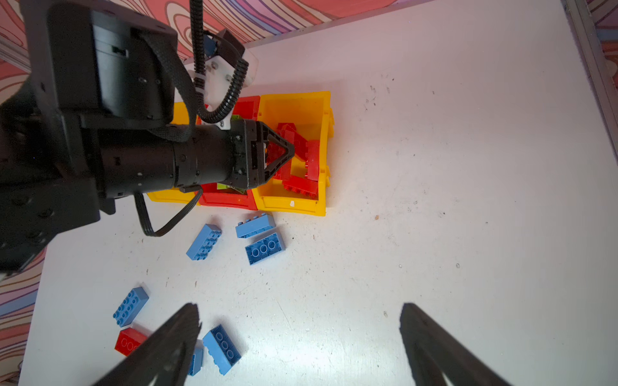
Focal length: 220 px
Teleop check — nudging the hand 4 in forward, would it still be short of the light blue lego seen at column 209, row 235?
Yep

Does the light blue brick seen at column 269, row 245 lie left or right of the jaws?
Left

Where does the yellow bin seen at column 305, row 109 sit, left or right, with respect to the gripper?
Right

